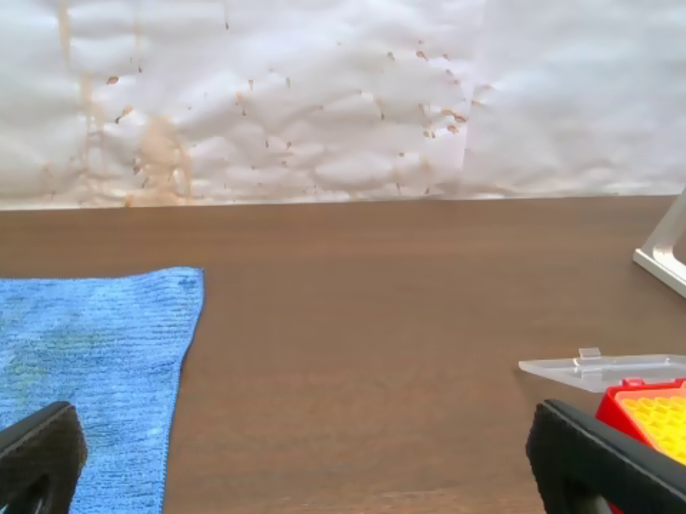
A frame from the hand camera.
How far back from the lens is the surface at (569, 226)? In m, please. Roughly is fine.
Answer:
0.60 metres.
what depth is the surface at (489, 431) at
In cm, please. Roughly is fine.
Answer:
31 centimetres.
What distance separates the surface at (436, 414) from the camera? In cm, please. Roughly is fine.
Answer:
32 centimetres.
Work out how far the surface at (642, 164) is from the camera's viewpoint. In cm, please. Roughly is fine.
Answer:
68 centimetres.
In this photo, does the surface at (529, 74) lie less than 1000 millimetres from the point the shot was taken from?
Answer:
Yes.
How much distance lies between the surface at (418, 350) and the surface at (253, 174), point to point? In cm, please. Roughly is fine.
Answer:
34 centimetres.
